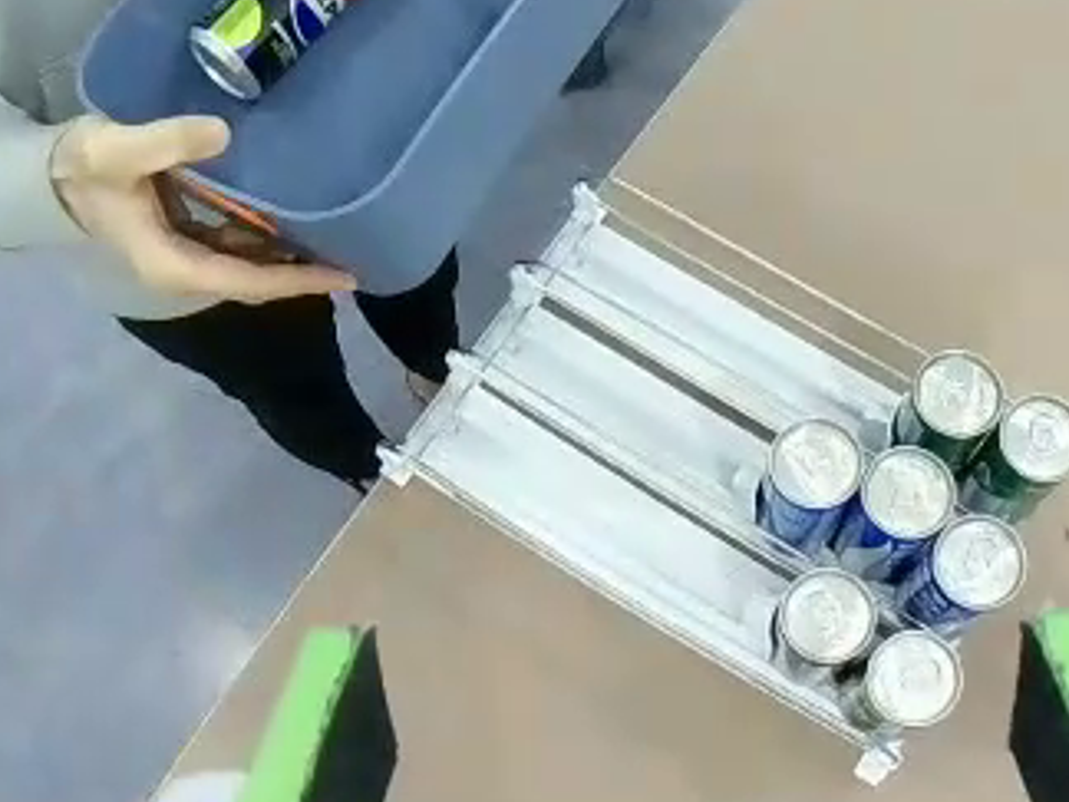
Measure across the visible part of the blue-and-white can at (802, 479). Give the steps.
True size ≈ 4.7 cm
Opposite edges: (771, 464), (848, 501)
Size in the image = sqrt((848 - 771)^2 + (501 - 464)^2) = 85 px
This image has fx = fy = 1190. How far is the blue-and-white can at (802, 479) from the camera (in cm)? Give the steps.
Depth = focal length * true size / size in the image = 1190 * 4.7 / 85 = 65.8 cm
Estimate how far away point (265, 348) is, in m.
0.954
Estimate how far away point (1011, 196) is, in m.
0.867
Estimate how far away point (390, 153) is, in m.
0.613
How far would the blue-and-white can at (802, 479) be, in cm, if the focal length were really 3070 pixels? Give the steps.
Depth = focal length * true size / size in the image = 3070 * 4.7 / 85 = 169.8 cm
